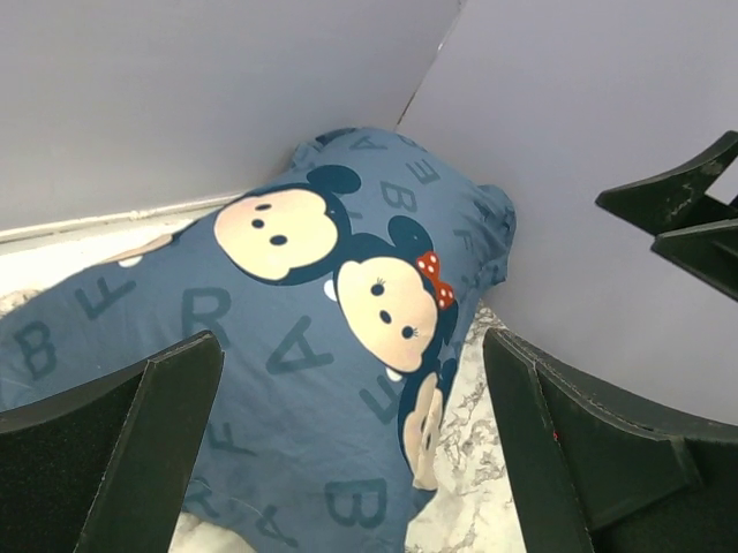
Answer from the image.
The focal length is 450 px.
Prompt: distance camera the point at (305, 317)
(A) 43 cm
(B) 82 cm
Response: (A) 43 cm

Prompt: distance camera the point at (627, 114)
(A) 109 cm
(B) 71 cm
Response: (B) 71 cm

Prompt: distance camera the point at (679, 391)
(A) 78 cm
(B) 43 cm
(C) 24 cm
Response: (A) 78 cm

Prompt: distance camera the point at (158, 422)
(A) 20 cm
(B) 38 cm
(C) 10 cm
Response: (C) 10 cm

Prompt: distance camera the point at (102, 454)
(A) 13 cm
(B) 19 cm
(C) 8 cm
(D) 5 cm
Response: (C) 8 cm

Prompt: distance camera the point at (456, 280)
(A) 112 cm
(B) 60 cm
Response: (B) 60 cm

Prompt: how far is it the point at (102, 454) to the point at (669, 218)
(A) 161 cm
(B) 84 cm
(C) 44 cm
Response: (C) 44 cm

